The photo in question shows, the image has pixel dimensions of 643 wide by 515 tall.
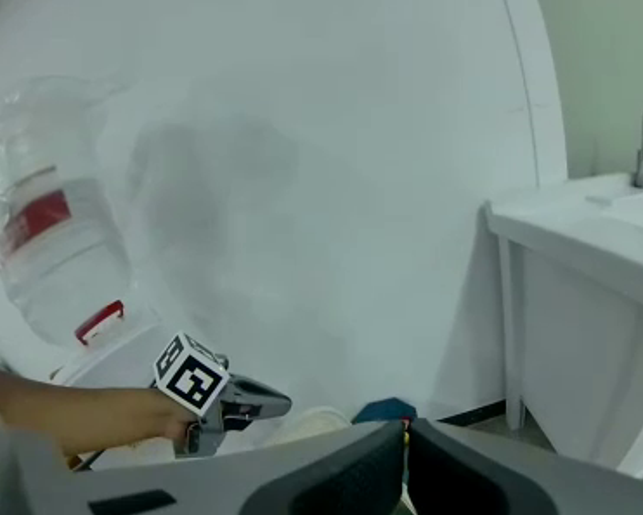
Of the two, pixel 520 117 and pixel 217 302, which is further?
pixel 217 302

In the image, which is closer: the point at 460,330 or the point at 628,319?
the point at 628,319

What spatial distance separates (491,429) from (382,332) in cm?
60.2

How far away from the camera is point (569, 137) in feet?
1.734

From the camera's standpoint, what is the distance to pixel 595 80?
1.534 feet

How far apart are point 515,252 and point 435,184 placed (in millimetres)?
240

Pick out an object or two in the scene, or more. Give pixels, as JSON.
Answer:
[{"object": "water jug", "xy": [38, 229]}]

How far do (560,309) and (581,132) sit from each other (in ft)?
2.063

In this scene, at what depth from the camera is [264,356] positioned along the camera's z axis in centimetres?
75.7

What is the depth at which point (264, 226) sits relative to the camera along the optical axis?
64.7 cm

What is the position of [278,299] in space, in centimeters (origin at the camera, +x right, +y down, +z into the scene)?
(-11.3, 10.4, 69.5)

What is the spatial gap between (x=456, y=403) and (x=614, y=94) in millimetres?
1222

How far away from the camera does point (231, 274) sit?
2.287ft

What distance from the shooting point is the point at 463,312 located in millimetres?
618

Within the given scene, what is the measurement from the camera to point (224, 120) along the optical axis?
597mm

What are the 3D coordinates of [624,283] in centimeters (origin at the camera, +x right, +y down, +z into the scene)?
(33.4, 1.7, 16.7)

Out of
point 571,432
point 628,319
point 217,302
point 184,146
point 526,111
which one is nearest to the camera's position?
point 628,319

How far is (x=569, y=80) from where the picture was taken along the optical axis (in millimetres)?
492
